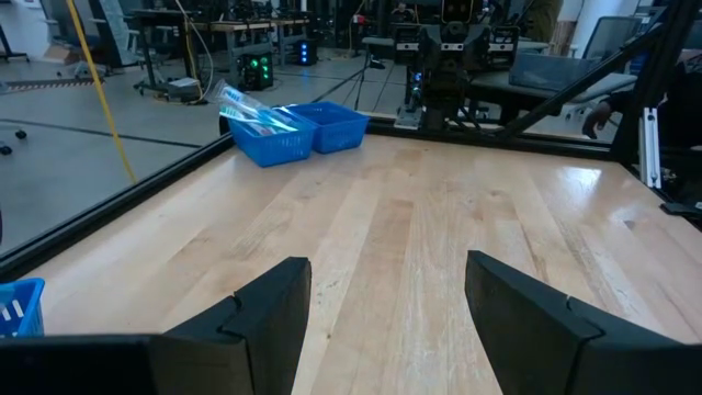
Operator: Who's closer to the camera, point (56, 161) or point (215, 74)?
Robot: Point (56, 161) is nearer.
Operator: Which one is less deep in the scene, point (169, 243) or point (44, 93)?
Robot: Pretty sure it's point (169, 243).
Operator: Which of point (663, 64) and point (111, 184) is the camera farther from?
Robot: Looks like point (111, 184).
Operator: What's the distance from my viewpoint to point (649, 259)? Measure in m.
Robot: Roughly 0.40 m from the viewpoint.
Operator: How far does point (663, 64) sit from point (649, 259)? Measure in m.
Robot: About 0.41 m.
